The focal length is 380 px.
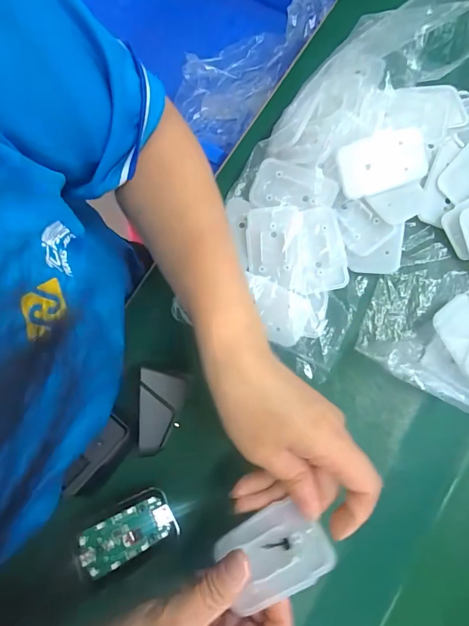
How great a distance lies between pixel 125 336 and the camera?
0.328 metres

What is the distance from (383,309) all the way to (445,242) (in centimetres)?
8.1

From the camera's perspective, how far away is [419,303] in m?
0.318

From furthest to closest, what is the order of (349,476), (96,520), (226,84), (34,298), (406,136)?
(226,84) > (406,136) > (96,520) > (349,476) > (34,298)

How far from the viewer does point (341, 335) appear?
1.037 feet

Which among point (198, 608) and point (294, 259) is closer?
point (198, 608)

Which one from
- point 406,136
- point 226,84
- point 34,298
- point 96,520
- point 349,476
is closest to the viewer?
point 34,298

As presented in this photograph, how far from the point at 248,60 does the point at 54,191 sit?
0.527m

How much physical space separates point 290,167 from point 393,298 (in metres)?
0.140

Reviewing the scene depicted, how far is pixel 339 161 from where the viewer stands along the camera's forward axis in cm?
31.2

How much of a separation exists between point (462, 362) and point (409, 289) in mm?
70

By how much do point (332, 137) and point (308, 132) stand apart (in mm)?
21

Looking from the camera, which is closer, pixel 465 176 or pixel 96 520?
pixel 96 520

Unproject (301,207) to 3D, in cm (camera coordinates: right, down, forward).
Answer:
(5.7, -8.9, 32.0)

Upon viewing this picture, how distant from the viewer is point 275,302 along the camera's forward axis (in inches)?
12.37

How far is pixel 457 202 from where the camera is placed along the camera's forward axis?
319 mm

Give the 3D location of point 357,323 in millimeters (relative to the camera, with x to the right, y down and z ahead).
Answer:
(103, 9, 320)

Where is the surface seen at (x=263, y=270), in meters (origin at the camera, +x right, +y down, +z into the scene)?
(0.024, -0.035, 0.320)

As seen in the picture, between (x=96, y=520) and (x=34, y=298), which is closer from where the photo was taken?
(x=34, y=298)

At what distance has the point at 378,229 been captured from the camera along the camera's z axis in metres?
0.320

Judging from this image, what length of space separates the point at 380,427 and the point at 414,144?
0.231 m

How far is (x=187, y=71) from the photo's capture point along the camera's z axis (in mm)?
568

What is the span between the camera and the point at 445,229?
1.063ft
